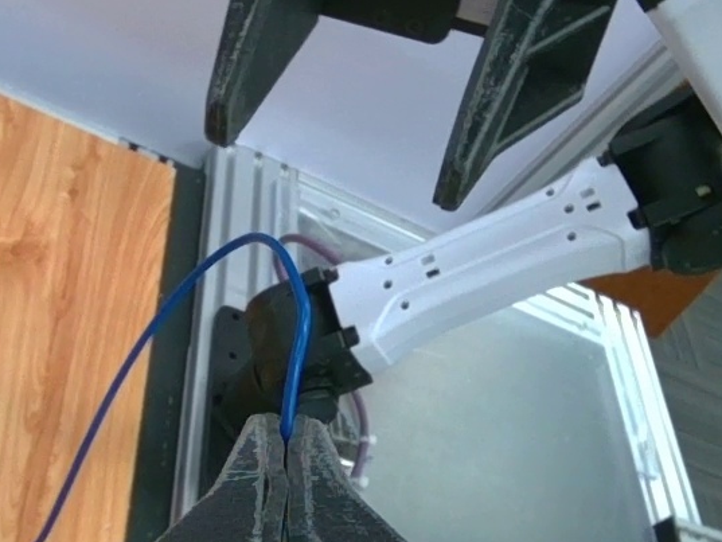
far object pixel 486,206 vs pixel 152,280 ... pixel 486,206
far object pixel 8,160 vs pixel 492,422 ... pixel 492,422
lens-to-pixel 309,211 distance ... 87cm
